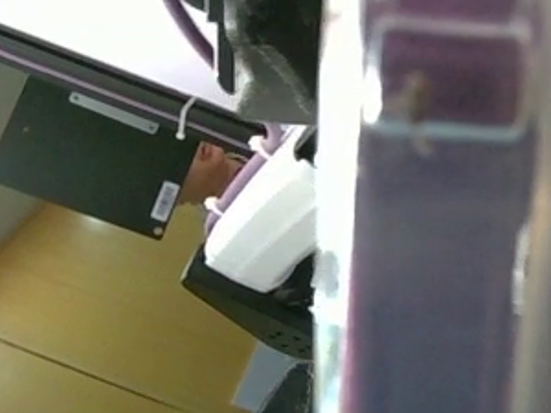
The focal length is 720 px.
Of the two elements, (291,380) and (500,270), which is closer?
(500,270)

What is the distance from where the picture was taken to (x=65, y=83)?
800 millimetres

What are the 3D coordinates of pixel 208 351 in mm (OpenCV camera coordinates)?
(-328, 729, 3778)

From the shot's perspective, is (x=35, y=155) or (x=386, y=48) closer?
(x=386, y=48)

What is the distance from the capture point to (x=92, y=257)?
4.031 metres

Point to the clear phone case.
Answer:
[471,202]

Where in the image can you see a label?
[168,199]

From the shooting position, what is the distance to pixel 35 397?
373.3 centimetres

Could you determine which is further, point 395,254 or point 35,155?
point 35,155

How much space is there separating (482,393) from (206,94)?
0.738 m

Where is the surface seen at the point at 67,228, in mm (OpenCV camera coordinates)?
(-1129, 112, 4116)

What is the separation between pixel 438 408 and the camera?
0.049 m

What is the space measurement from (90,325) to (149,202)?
3071mm

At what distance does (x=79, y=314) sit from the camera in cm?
389.6

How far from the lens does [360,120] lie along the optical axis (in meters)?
0.045

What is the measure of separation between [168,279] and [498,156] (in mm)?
3977

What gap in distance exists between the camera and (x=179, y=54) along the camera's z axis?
747mm

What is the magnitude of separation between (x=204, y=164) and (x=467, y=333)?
3.027 feet

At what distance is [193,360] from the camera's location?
12.340 feet
